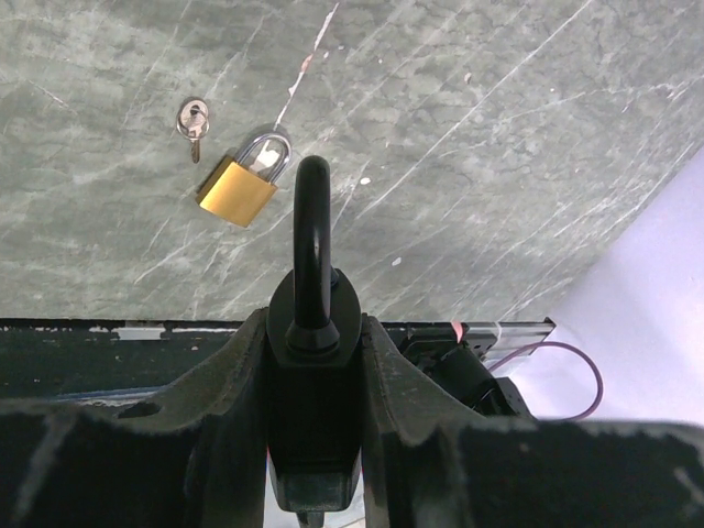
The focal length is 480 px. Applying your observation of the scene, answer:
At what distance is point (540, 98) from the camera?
1.218ft

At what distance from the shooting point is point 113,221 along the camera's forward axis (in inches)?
9.65

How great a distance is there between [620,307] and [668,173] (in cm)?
21.1

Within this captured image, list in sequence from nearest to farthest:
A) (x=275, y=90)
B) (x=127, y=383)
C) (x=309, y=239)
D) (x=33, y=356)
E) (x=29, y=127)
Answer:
(x=309, y=239) < (x=29, y=127) < (x=275, y=90) < (x=33, y=356) < (x=127, y=383)

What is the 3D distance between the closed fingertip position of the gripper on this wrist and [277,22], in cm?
15.5

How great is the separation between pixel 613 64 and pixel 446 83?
18.3cm

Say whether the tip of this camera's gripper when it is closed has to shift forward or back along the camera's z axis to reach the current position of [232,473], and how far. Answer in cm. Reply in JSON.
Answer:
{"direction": "back", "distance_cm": 7.5}

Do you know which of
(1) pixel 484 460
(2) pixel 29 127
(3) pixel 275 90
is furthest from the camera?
(3) pixel 275 90

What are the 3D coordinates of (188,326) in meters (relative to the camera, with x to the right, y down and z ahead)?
(-0.114, 0.043, 0.328)

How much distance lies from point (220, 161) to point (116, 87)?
65mm

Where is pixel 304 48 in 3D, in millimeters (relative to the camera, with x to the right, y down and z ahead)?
(-24, -109, 240)

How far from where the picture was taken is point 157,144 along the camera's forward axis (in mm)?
232

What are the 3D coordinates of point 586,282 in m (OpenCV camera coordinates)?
(0.360, 0.028, 0.735)

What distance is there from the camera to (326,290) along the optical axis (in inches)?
4.19

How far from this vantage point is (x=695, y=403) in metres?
0.65

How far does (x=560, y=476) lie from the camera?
0.103 ft

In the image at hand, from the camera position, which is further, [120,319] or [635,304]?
[635,304]

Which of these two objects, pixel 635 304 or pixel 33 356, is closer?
pixel 33 356

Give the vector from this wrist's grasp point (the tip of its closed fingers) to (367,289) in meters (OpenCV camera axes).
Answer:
(0.023, 0.004, 0.271)

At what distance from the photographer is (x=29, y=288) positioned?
0.801 ft

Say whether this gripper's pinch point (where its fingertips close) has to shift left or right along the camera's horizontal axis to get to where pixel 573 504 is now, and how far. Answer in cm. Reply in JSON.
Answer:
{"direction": "right", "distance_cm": 2.4}

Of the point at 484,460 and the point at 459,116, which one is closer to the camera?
the point at 484,460

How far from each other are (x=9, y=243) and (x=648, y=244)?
773mm

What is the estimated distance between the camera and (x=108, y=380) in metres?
0.32

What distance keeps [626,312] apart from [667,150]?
25.8 cm

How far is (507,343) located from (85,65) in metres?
0.67

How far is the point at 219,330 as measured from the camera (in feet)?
1.14
